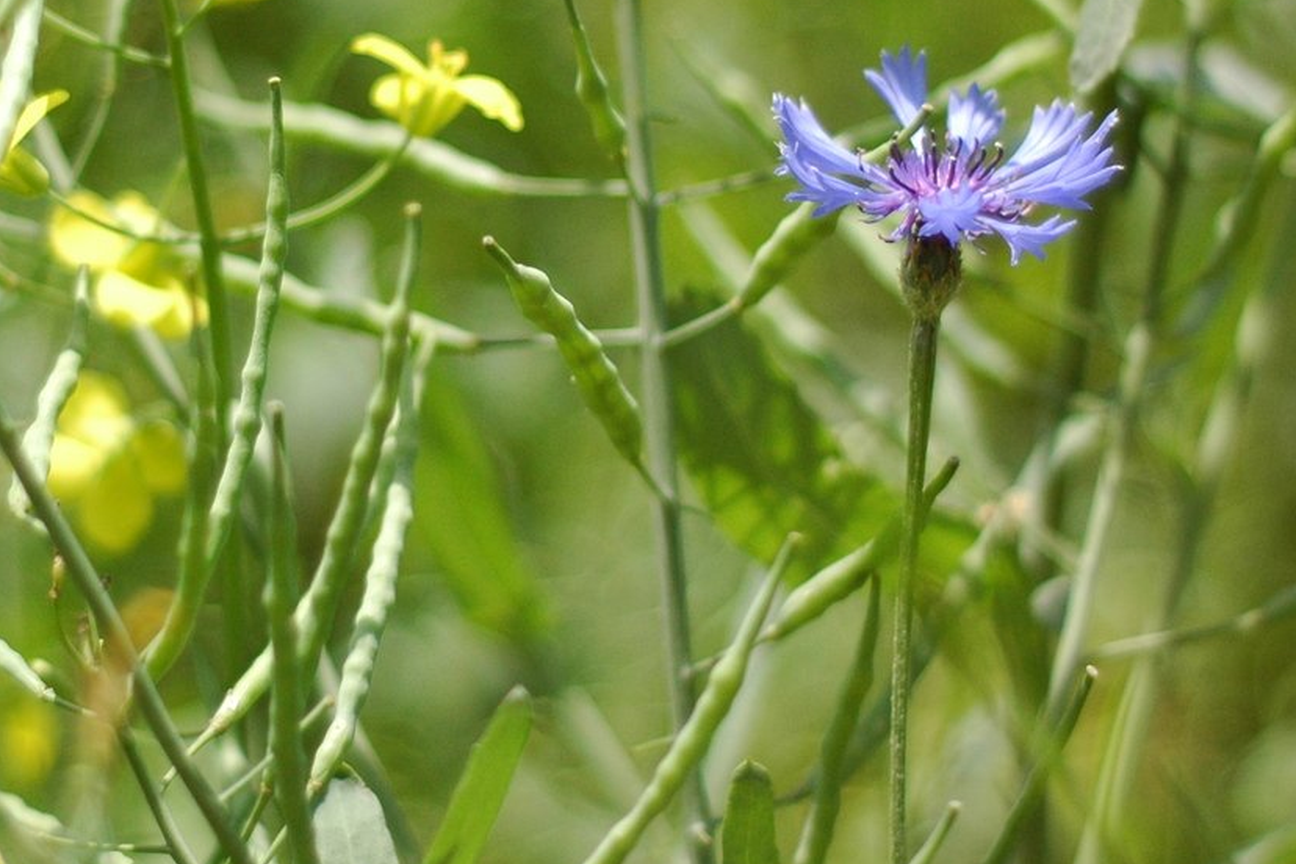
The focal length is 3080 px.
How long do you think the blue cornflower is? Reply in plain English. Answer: My estimate is 37 mm.
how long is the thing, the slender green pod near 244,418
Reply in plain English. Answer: Maybe 60 mm.
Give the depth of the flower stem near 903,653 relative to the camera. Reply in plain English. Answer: It's 297 mm away.
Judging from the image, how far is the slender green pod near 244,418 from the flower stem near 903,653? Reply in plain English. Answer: That's roughly 70 mm.
